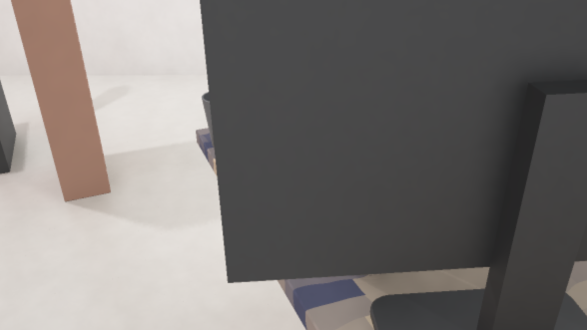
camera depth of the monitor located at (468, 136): 391 mm.
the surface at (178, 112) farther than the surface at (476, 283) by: 2125 mm.
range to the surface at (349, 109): 373 mm.
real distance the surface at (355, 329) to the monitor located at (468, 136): 253 mm.
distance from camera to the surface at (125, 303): 1448 mm.
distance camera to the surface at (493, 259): 442 mm.
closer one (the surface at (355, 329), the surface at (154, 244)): The surface at (355, 329).
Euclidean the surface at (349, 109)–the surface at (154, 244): 1444 mm.
